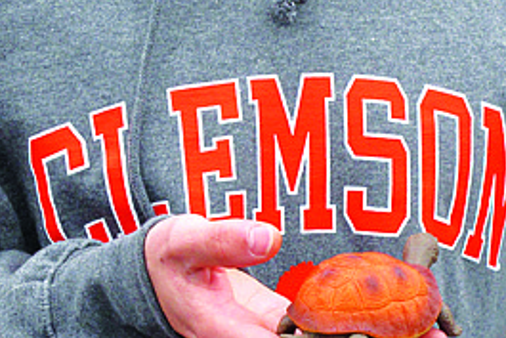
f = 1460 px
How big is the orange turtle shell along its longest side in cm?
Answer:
8.8 centimeters
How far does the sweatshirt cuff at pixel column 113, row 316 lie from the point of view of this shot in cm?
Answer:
86.2 centimeters
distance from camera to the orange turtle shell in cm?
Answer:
89.9 centimeters
